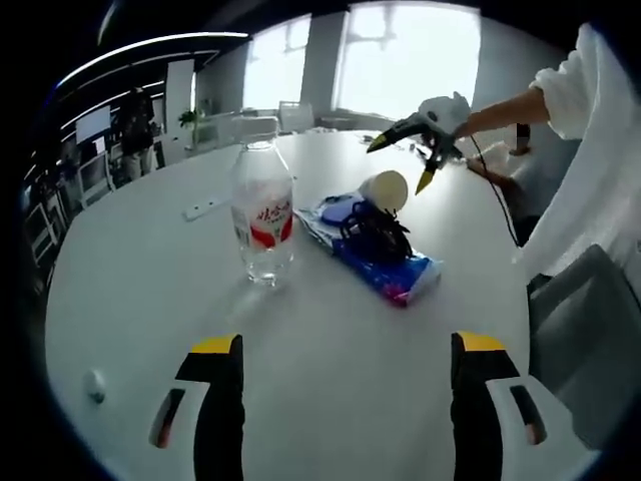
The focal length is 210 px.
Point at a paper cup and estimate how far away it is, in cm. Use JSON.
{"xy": [384, 189], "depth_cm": 32.8}
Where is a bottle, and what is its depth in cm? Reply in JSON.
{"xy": [261, 177], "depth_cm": 15.4}
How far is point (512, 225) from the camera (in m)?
0.48
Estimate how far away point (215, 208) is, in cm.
35.9
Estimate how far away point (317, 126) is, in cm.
214.4
